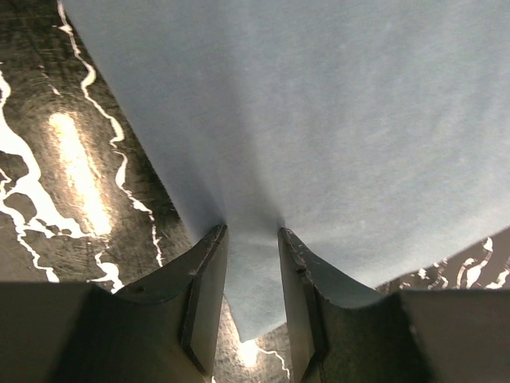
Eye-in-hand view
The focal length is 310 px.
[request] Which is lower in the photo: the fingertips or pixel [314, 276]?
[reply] In the photo, pixel [314, 276] appears lower than the fingertips.
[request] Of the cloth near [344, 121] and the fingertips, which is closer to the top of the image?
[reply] The cloth near [344, 121] is closer to the top edge than the fingertips.
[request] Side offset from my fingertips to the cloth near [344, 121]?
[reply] For the fingers to line up with the cloth, the hand should shift 0.041 meters right.
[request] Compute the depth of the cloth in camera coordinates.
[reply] In camera coordinates, the cloth has a depth of 0.136 meters.
